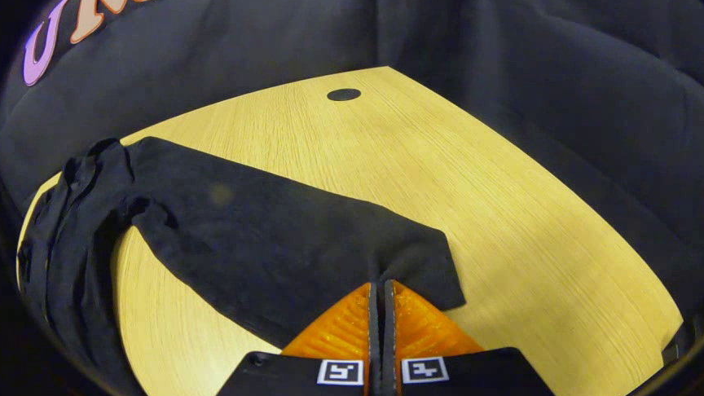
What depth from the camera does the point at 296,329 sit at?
0.137 metres

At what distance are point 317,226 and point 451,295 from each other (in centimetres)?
10.9

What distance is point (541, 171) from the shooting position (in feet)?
0.734

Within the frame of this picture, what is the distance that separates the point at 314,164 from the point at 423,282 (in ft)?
0.563

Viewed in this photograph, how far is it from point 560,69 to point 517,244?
1.955 feet

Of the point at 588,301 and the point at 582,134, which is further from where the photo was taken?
the point at 582,134

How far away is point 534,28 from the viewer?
1.377 feet

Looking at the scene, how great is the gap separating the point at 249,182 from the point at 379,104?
23.6 centimetres

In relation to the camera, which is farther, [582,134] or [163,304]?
[582,134]

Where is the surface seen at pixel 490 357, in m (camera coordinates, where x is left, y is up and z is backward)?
(-0.043, -0.058, -0.062)

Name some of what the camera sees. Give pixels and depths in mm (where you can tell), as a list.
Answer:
- garment (67, 245)
- table (494, 187): 216 mm

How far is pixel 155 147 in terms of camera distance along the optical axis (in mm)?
329

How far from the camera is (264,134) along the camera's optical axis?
33.5 cm

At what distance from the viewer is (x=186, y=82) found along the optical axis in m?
0.470

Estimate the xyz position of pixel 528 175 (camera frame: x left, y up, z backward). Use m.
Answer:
(-0.172, 0.025, -0.222)

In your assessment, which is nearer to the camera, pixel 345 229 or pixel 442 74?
pixel 345 229

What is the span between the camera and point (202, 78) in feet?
1.574

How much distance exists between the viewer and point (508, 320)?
125mm
